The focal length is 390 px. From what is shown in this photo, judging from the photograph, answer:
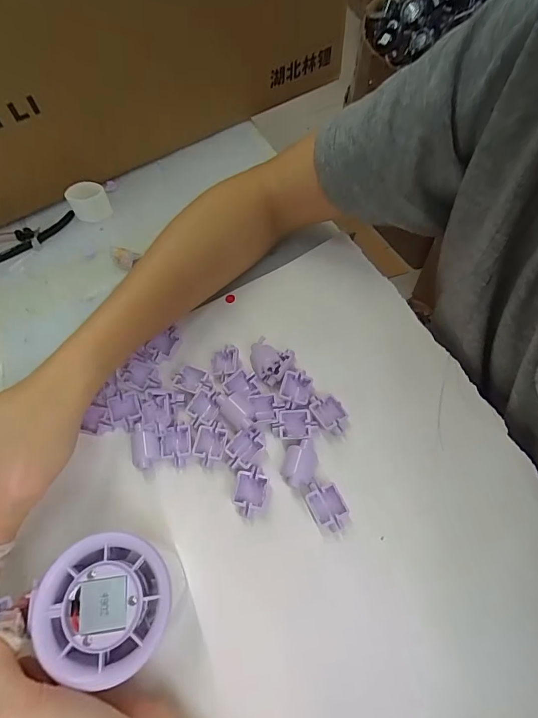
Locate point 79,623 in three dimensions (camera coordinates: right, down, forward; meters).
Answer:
(-0.083, 0.115, 0.172)

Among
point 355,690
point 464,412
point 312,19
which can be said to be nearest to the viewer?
point 355,690

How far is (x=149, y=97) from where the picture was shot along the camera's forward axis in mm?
523

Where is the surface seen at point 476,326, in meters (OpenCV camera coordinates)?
(0.126, -0.020, 0.241)

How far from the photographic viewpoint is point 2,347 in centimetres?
30.8

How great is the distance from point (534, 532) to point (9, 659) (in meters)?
0.261

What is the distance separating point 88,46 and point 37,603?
1.621 ft

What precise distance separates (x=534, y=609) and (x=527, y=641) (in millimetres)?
16

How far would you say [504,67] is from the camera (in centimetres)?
17.4

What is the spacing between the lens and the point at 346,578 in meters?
0.227

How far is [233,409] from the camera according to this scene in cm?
25.5

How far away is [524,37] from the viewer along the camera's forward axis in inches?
6.54

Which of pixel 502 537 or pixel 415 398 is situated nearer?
pixel 502 537

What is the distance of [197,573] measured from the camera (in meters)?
0.226

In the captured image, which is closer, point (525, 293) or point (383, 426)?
point (525, 293)

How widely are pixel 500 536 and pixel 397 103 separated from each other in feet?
0.816

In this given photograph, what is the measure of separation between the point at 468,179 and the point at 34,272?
33.6cm

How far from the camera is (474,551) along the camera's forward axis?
22.4cm

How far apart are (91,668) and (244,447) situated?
0.422 feet

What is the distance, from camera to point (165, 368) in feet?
0.945

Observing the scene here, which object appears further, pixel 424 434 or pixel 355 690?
pixel 424 434

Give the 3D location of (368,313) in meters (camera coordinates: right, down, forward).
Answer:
(0.074, -0.034, 0.293)

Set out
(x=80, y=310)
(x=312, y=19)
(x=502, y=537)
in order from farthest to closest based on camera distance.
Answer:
(x=312, y=19) > (x=80, y=310) > (x=502, y=537)
